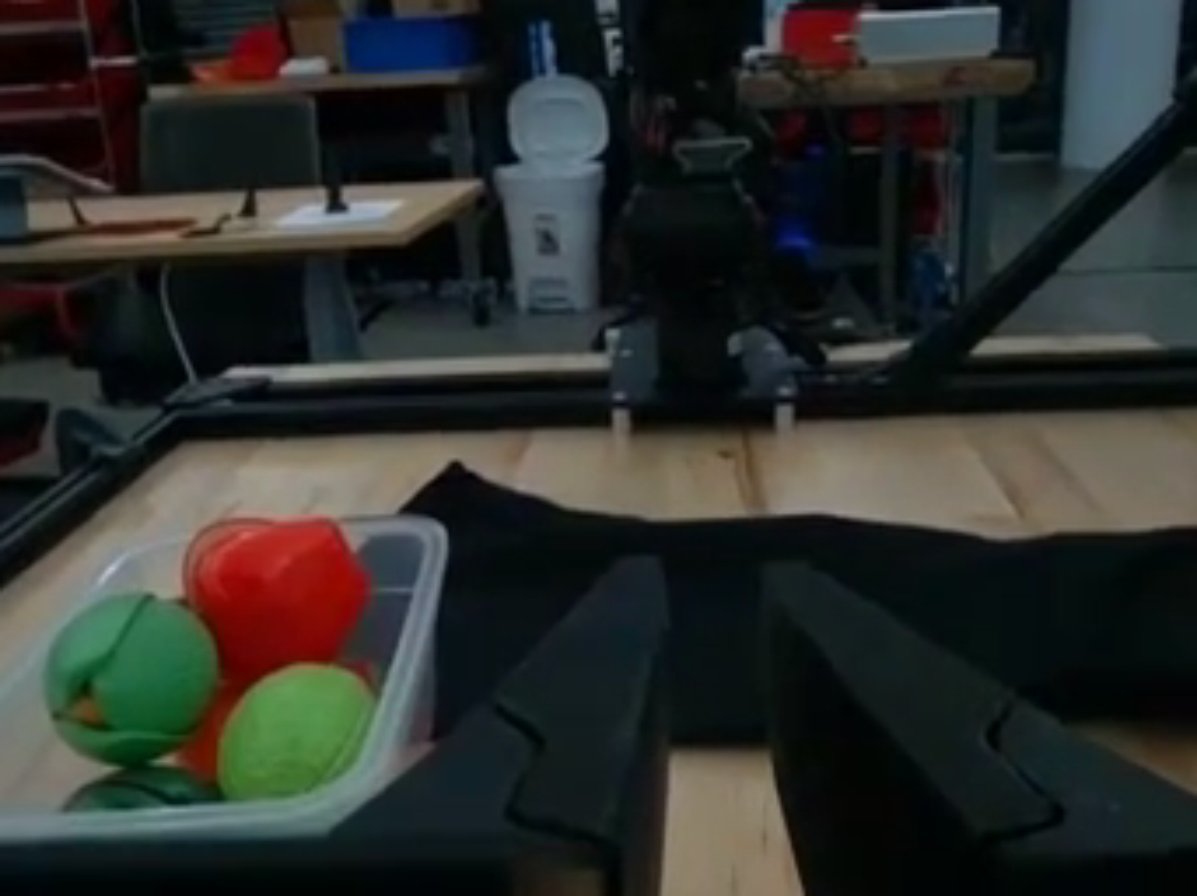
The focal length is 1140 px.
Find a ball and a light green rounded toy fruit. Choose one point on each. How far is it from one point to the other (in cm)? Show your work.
Ball: pixel (131, 677), depth ≈ 32.8 cm
Light green rounded toy fruit: pixel (295, 736), depth ≈ 31.4 cm
Difference in the image plane ≈ 5.4 cm
Depth difference = 32.8 - 31.4 = 1.4 cm
Distance = √(difference in the image plane² + depth difference²) = √(5.4² + 1.4²) = 5.6 cm
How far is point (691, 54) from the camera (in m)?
0.63
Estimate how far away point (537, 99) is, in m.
4.93
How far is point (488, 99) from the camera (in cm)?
510.2
